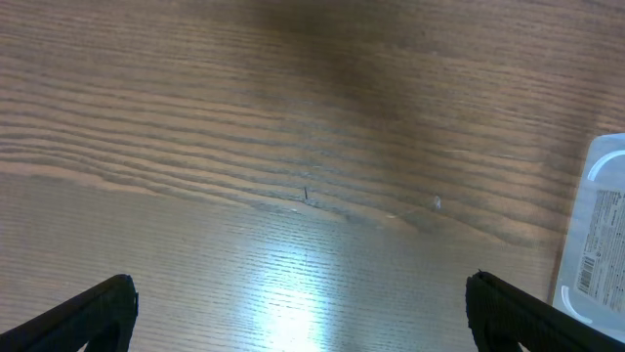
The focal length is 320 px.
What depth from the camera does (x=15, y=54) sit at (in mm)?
253

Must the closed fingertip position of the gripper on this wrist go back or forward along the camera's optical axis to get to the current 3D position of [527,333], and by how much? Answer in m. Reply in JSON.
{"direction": "back", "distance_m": 0.031}

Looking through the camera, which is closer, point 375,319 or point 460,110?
point 460,110

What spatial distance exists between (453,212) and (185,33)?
0.854 ft

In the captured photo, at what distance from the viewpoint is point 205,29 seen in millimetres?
248

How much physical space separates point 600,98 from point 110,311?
34.1 cm

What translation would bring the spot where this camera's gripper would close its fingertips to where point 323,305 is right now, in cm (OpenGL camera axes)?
(0.9, -7.7, -17.7)

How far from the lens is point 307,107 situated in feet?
0.833

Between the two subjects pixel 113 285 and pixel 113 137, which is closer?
pixel 113 285

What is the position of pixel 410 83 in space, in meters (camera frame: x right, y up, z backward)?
(0.076, 0.074, -0.251)

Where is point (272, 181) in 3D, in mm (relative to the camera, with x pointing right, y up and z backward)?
(-34, -4, -261)

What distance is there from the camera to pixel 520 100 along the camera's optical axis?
251mm

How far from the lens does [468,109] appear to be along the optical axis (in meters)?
0.252

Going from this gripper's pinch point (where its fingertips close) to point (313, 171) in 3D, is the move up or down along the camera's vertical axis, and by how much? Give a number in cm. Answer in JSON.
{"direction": "up", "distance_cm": 3.8}

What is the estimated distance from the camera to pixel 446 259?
266mm

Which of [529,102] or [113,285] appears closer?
[113,285]

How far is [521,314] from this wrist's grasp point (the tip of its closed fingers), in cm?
5.4

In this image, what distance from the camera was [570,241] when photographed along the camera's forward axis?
0.848 feet

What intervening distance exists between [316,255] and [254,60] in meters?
0.167

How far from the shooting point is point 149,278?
0.273 metres

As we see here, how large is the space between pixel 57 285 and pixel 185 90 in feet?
0.675

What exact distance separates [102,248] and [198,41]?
0.634 feet

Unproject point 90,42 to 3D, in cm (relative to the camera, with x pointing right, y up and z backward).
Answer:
(-17.9, 10.7, -25.1)

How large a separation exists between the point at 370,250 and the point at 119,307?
8.34 inches

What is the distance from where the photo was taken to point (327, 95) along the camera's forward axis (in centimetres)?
25.3
